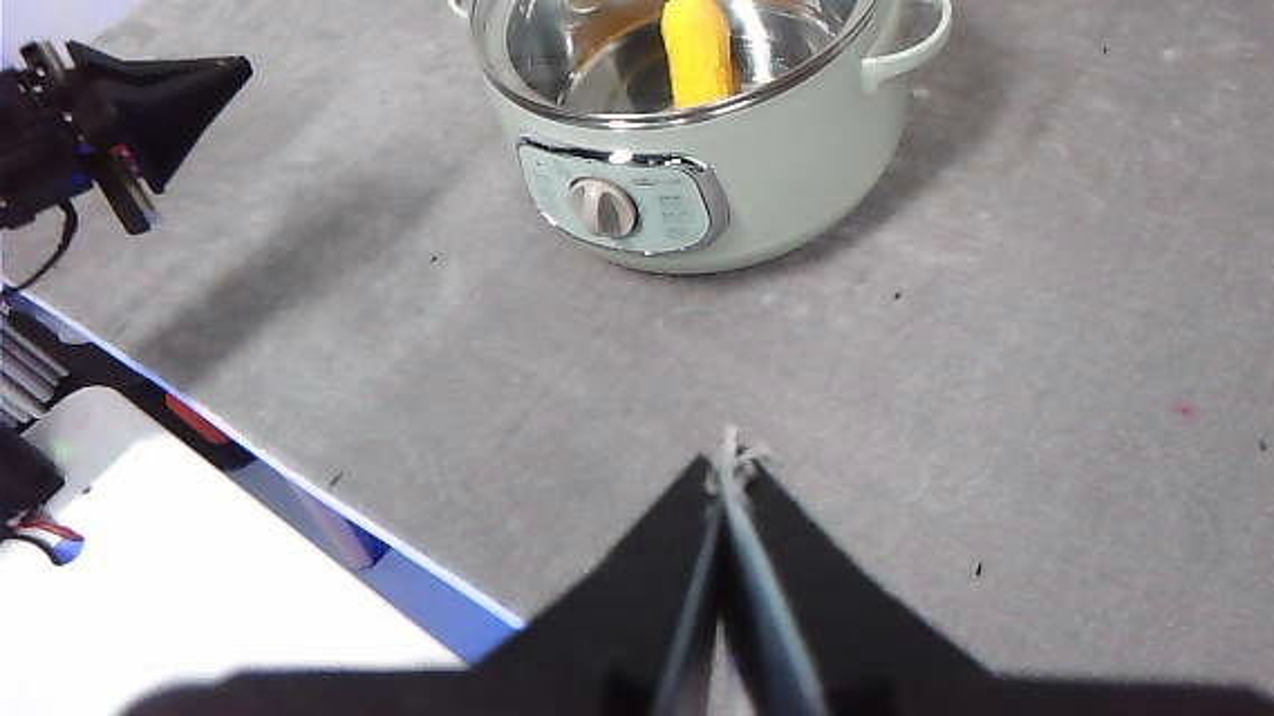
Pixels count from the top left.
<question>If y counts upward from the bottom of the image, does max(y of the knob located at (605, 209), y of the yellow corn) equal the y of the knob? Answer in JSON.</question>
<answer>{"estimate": "no"}</answer>
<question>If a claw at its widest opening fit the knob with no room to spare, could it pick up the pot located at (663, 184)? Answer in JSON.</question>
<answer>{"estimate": "no"}</answer>
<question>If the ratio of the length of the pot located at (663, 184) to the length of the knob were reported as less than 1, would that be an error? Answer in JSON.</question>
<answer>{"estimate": "yes"}</answer>
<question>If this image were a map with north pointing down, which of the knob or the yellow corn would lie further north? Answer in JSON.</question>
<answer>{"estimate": "the knob"}</answer>
